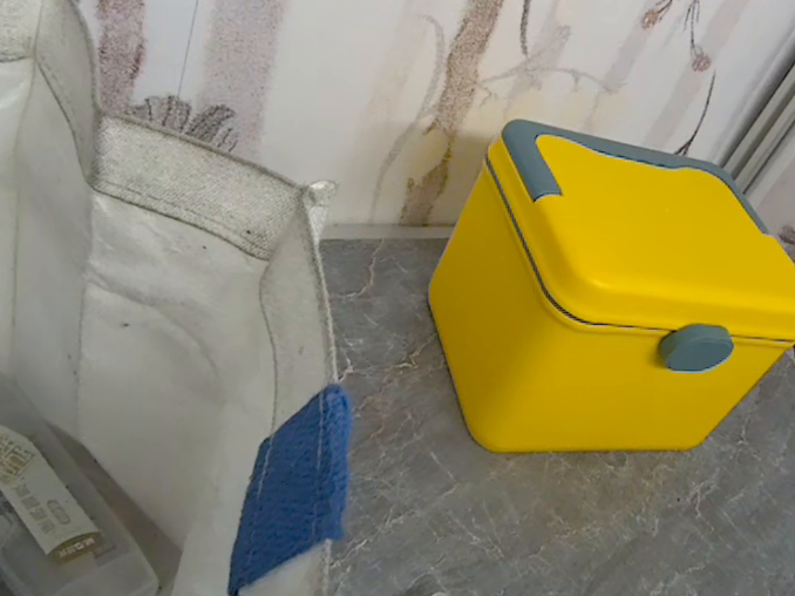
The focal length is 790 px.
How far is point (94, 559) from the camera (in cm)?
30.7
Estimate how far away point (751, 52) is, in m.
0.768
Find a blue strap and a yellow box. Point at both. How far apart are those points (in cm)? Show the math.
Blue strap: pixel (298, 488), depth ≈ 18.3 cm
Yellow box: pixel (619, 298), depth ≈ 42.9 cm
Gap across the image ≈ 11.8 cm
Depth gap = 42.9 − 18.3 = 24.6 cm
Straight-line distance = √(gap across the image² + depth gap²) = √(11.8² + 24.6²) = 27.3 cm
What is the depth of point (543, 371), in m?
0.457
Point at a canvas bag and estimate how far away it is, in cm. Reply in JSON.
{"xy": [25, 235], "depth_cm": 30.1}
